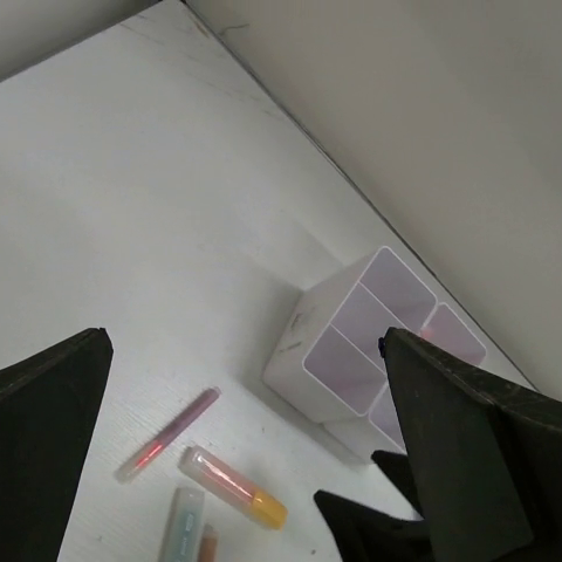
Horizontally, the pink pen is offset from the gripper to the left.
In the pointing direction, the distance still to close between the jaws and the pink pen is 5.8 cm.
